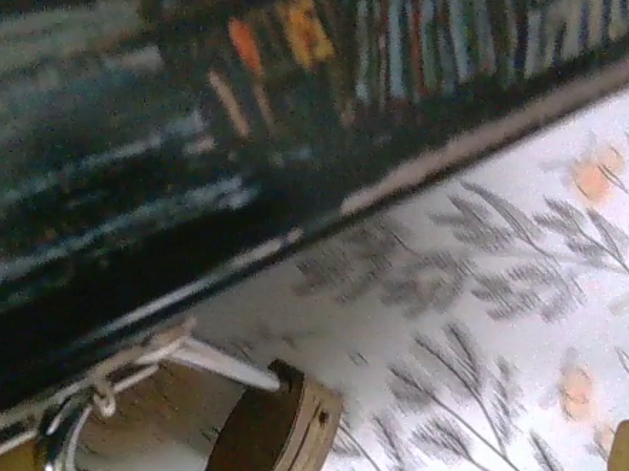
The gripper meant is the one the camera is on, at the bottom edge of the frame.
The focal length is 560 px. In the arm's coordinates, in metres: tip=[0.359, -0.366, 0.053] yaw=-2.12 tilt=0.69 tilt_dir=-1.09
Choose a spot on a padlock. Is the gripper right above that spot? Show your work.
Padlock: pixel (266, 443)
Where the gripper would land: (291, 432)
Error right in the picture ≈ -0.005 m
Error up in the picture ≈ -0.002 m
Picture right, in the arm's axes = (cos(yaw), sin(yaw)) = (cos(-2.12), sin(-2.12)) = (-0.522, -0.853)
Picture up, in the arm's axes = (-sin(yaw), cos(yaw)) = (0.853, -0.522)
Move = error right × picture right + error up × picture up = -0.005 × (-0.522, -0.853) + (-0.002) × (0.853, -0.522) = (0.001, 0.005) m
New position = tip + move = (0.359, -0.366) + (0.001, 0.005) = (0.360, -0.361) m
Distance to move = √(0.001² + 0.005²) = 0.005 m
Lined up (within 0.02 m)? 0.005 < 0.02, so yes
